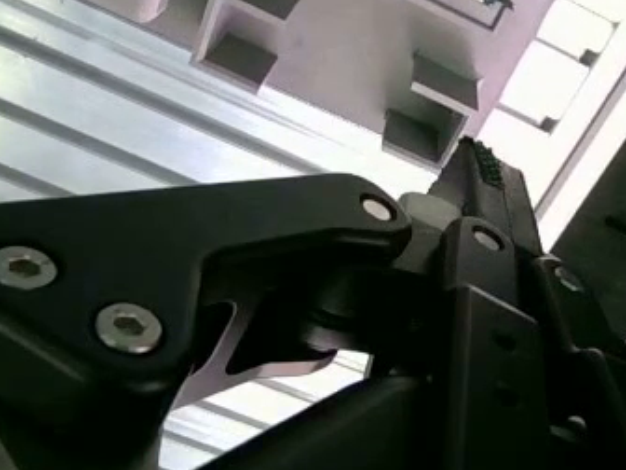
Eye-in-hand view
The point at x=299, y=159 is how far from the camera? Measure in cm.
Depth: 40.8 cm.
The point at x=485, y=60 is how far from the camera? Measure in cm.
Depth: 35.3 cm.
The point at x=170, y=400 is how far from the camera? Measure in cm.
Depth: 7.9 cm.
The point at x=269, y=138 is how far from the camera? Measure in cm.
Depth: 40.4 cm.
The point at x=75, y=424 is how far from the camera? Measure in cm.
Depth: 7.7 cm.
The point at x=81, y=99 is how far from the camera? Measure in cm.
Depth: 41.0 cm.
